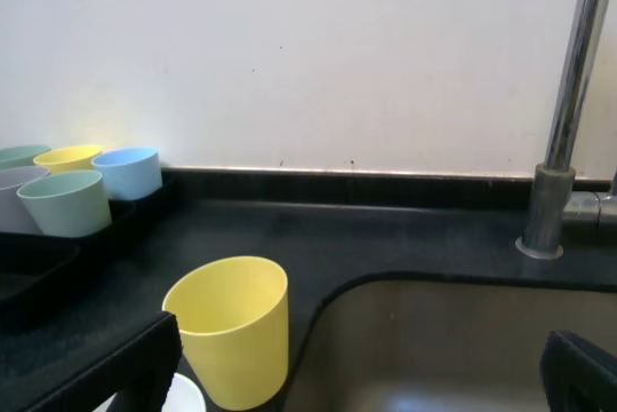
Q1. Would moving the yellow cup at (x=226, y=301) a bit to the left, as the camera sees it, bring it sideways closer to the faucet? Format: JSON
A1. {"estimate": "no"}

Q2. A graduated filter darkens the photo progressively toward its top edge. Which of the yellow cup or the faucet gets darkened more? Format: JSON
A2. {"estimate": "the faucet"}

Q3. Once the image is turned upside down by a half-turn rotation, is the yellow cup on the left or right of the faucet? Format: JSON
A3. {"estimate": "right"}

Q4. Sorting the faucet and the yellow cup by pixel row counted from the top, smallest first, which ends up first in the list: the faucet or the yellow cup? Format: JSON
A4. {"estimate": "the faucet"}

